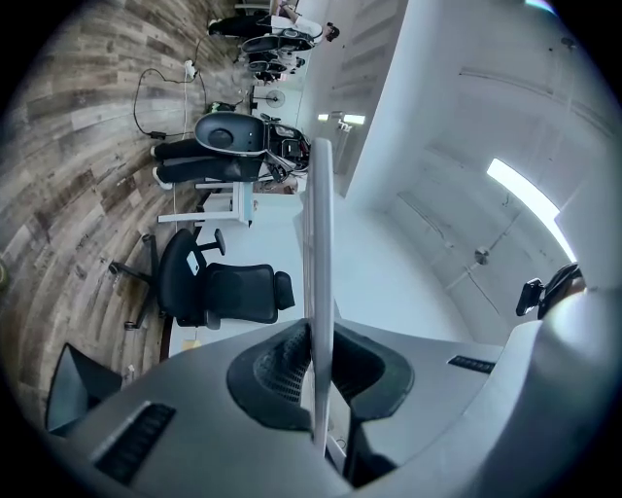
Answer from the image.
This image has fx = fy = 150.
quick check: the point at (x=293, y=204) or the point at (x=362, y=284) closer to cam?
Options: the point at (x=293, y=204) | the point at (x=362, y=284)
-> the point at (x=362, y=284)
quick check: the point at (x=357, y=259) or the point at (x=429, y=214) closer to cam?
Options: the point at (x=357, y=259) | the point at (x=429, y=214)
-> the point at (x=357, y=259)
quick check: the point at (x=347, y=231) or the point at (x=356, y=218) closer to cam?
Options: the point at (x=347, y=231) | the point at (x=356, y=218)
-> the point at (x=347, y=231)
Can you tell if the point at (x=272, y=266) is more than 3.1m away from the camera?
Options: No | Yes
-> No
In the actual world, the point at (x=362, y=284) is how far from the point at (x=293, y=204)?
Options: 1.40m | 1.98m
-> 1.40m
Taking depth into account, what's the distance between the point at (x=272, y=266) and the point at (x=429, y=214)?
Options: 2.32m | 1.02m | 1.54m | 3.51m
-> 2.32m
